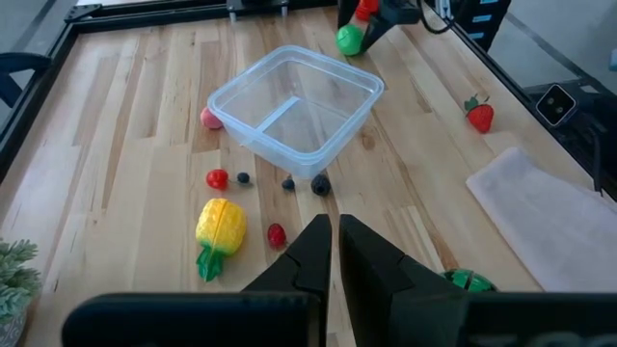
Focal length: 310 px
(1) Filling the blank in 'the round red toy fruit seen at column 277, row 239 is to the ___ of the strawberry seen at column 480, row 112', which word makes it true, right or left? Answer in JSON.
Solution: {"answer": "left"}
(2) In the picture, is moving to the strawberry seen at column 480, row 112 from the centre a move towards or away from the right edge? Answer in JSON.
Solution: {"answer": "towards"}
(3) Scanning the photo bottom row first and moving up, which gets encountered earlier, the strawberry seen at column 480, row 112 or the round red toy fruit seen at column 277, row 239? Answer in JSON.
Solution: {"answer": "the round red toy fruit"}
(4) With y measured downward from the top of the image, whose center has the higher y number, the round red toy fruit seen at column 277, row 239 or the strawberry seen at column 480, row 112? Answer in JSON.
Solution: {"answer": "the round red toy fruit"}
